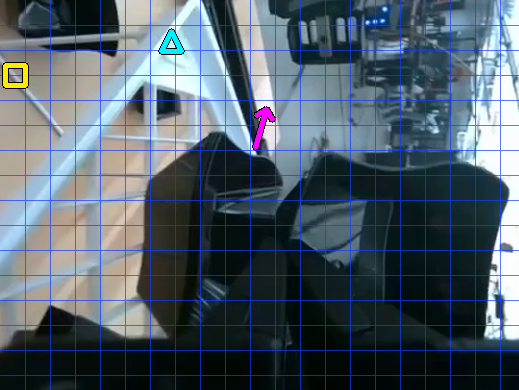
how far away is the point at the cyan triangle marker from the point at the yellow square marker 14.8 cm
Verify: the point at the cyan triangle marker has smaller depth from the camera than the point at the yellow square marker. yes
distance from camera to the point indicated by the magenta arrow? 70.4 cm
